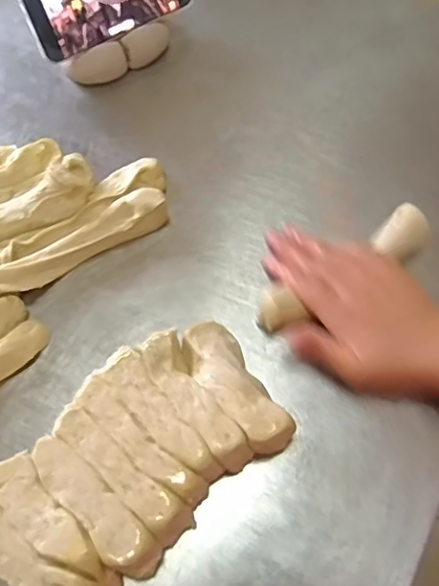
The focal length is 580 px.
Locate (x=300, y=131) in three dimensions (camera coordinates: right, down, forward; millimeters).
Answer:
(74, -149, 553)

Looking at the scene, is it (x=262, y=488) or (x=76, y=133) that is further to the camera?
(x=76, y=133)

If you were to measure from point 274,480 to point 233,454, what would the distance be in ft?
0.166

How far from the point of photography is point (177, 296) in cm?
48.2

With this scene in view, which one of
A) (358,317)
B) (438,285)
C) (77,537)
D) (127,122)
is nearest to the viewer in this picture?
(77,537)

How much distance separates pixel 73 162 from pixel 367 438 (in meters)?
0.324

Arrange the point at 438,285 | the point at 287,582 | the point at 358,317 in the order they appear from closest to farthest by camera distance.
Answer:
1. the point at 287,582
2. the point at 358,317
3. the point at 438,285

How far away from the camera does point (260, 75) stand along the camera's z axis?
1.902 ft

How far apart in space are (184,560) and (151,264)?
23.5 cm

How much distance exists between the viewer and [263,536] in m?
0.403

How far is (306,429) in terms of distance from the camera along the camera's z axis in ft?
1.419

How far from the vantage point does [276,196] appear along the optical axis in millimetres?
522

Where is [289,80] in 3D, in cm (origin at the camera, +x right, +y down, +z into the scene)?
(6.6, -20.4, 57.6)

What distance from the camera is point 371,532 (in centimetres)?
40.8

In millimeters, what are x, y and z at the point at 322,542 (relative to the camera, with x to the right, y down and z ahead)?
(72, 175, 404)

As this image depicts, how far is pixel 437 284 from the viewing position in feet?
1.633

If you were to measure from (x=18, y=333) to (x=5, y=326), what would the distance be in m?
0.015

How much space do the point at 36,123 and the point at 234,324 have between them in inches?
10.82

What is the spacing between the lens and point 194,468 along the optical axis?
382 mm

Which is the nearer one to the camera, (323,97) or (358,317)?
(358,317)

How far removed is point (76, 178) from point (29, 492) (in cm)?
24.8

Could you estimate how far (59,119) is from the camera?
1.794 feet
